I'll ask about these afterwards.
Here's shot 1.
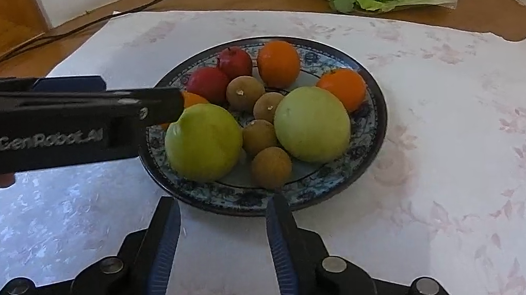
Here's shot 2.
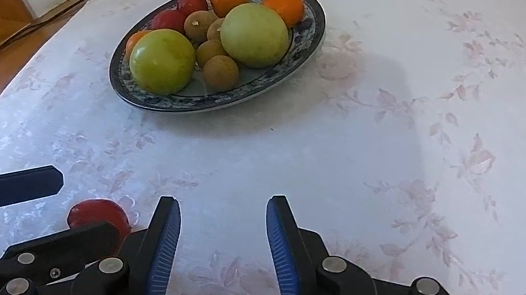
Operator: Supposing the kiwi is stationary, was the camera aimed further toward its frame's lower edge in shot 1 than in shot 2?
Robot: No
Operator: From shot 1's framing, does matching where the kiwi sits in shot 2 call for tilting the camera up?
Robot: No
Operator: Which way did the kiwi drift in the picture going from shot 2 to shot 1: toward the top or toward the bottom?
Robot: Toward the bottom
